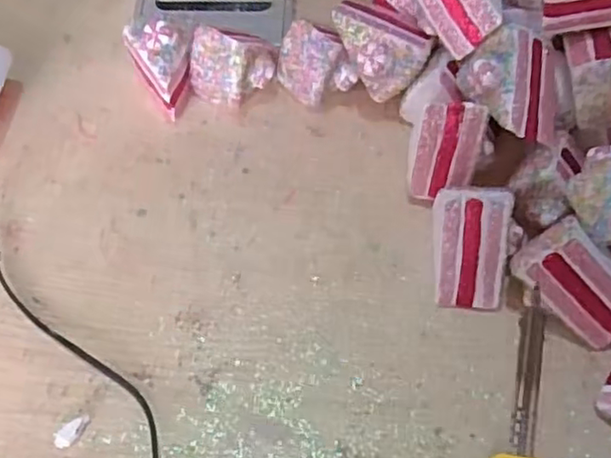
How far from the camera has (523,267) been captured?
1.518 ft

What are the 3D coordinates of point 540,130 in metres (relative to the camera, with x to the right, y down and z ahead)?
(0.179, -0.075, 0.497)

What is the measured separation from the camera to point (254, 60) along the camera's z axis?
0.572 meters

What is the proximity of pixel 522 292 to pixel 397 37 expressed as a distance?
0.229m

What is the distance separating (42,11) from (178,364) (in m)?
0.410

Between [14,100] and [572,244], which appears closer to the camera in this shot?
[572,244]

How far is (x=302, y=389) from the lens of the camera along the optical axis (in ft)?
1.525

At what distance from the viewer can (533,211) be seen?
0.511 m

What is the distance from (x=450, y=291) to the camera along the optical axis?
1.617ft

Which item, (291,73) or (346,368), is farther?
(291,73)

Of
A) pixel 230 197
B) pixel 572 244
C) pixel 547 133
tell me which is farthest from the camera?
pixel 230 197

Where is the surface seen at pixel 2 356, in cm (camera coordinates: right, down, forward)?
(-21.9, 9.2, 47.2)

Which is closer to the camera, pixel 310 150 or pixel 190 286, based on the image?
pixel 190 286

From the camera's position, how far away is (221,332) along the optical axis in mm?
489

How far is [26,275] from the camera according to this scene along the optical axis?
1.644 feet

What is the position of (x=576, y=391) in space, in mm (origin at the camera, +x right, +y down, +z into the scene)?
(193, 115, 465)

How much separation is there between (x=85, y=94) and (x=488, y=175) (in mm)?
366

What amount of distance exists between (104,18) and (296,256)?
336 millimetres

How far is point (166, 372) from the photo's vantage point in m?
0.471

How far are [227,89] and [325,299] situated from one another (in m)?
0.206

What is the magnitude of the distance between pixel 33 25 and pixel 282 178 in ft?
1.018

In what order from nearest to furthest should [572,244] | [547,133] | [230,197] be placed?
1. [572,244]
2. [547,133]
3. [230,197]

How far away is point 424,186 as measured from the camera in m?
0.528
